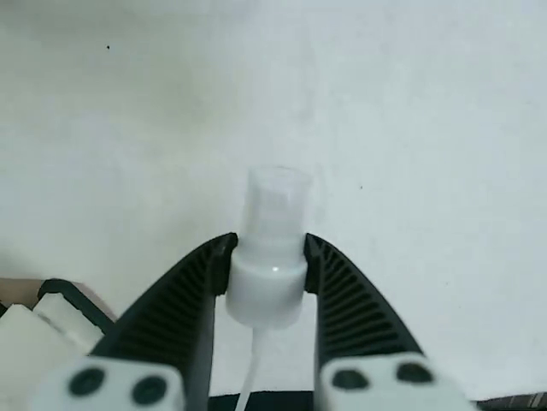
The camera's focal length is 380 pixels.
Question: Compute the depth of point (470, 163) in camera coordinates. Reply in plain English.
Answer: Approximately 18.5 cm.

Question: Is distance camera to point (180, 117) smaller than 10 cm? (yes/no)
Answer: No.

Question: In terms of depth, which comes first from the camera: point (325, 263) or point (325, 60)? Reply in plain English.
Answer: Point (325, 263) is nearer the lens.

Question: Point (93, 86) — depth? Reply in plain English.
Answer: 17.7 cm.

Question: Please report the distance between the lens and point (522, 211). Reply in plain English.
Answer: The depth is 19.4 cm.

